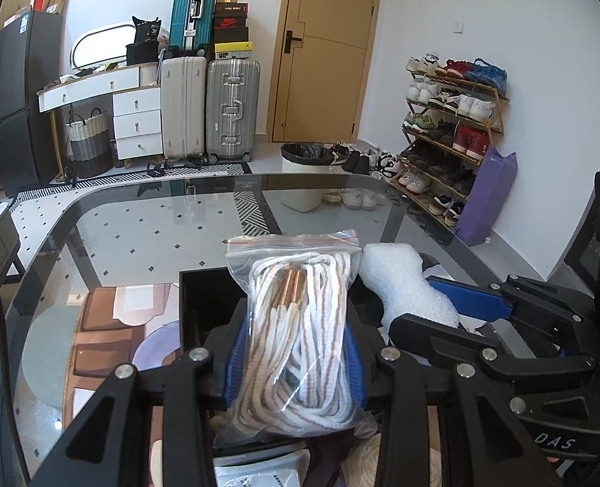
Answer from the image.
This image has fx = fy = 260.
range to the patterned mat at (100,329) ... 174 millimetres
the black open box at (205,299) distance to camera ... 169 millimetres
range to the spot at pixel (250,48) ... 1338 millimetres
